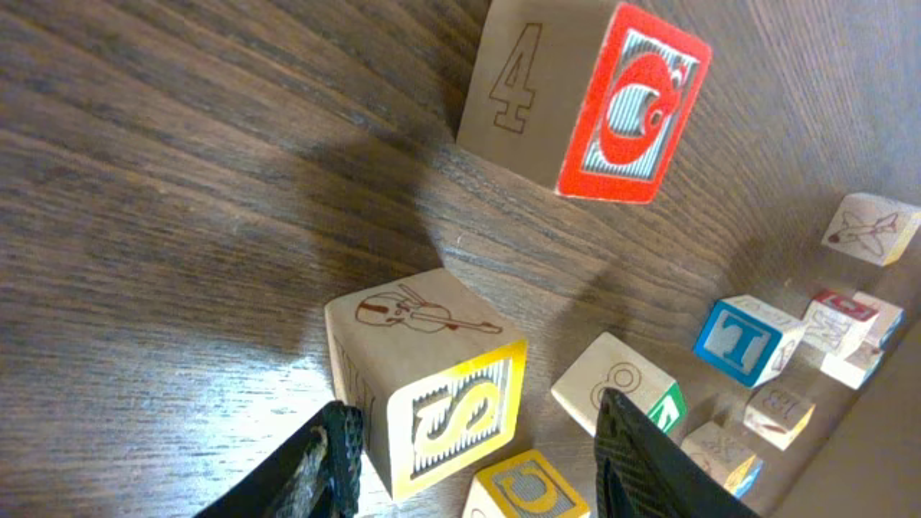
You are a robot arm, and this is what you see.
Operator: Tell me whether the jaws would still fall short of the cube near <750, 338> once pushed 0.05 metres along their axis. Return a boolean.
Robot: true
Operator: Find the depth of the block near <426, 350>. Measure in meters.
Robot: 0.086 metres
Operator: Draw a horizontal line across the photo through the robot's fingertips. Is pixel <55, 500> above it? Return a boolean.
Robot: false
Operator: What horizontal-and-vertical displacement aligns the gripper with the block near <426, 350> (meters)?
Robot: left: 0.005 metres / up: 0.020 metres
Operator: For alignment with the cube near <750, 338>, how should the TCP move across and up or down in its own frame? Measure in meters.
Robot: right: 0.130 metres / down: 0.050 metres
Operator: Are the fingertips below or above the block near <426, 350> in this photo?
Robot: below
